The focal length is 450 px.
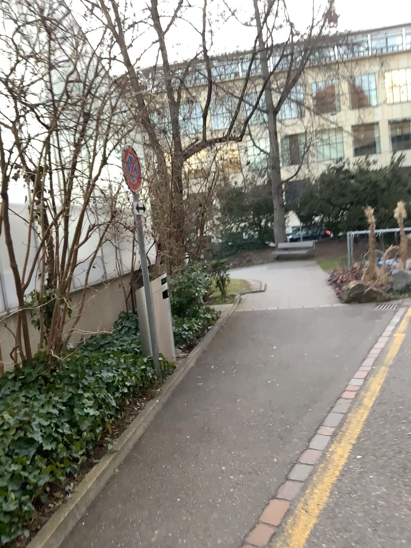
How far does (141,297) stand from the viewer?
4.70m

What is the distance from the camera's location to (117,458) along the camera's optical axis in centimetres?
302

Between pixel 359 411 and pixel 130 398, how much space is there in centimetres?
187

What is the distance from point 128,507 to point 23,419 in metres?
0.89

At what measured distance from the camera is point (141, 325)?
464cm

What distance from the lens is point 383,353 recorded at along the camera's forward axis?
4.82m

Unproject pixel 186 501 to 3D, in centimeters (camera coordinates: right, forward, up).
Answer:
(-10, 258, -133)

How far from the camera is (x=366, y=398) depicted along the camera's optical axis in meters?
3.79

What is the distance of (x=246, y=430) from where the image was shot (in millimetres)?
3398

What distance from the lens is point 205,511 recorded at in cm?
247

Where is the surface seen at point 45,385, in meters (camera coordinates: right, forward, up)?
(-1.20, 3.42, -0.88)

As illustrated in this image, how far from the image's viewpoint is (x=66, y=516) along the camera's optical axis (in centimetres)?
243

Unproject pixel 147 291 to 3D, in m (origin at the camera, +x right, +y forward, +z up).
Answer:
(-0.59, 4.72, -0.24)

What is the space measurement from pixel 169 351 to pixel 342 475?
2373 millimetres

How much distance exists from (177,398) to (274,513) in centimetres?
189

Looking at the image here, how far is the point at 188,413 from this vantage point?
3816mm

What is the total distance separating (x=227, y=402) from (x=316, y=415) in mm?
801
